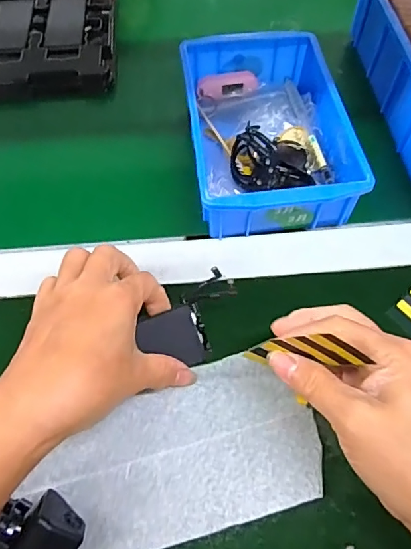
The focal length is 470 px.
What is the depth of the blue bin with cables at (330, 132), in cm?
43.9
